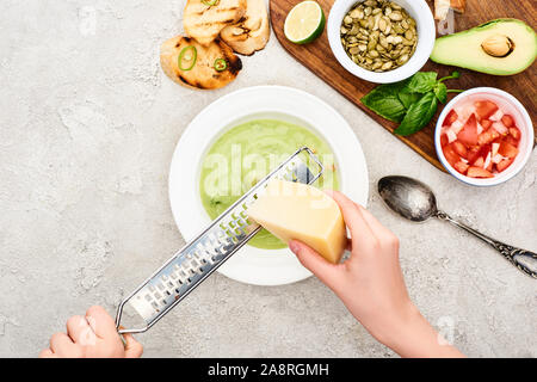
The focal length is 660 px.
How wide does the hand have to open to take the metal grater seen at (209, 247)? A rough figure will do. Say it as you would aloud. four centimetres
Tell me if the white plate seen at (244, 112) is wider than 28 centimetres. nope
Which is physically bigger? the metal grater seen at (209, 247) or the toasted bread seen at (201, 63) the metal grater
